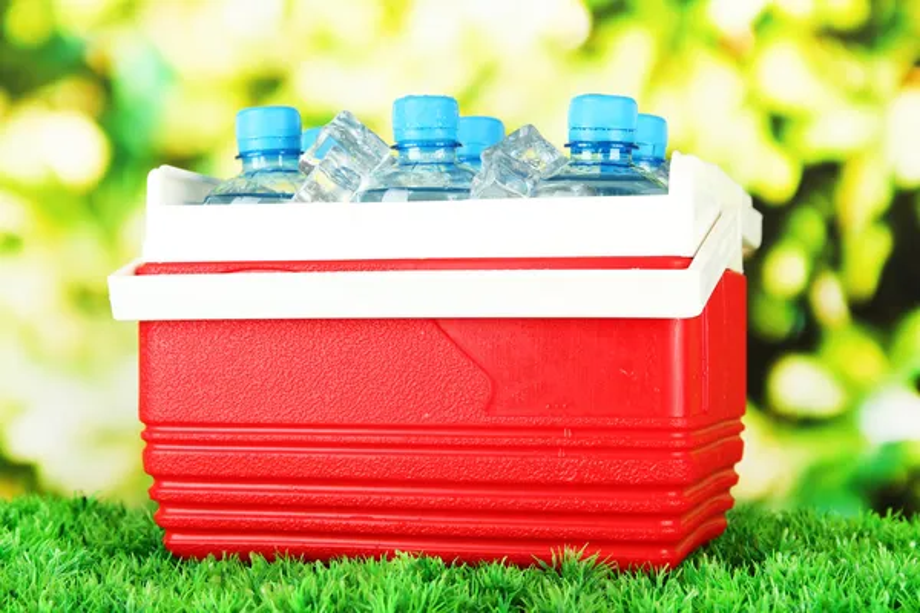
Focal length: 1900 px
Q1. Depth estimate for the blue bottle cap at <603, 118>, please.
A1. about 33.2 in

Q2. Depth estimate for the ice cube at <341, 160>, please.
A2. about 35.0 in

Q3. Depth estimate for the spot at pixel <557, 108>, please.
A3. about 46.8 in

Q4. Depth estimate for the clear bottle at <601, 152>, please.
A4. about 33.7 in

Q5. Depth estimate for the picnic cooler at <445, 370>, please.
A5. about 32.5 in

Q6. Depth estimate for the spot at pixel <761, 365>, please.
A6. about 46.0 in

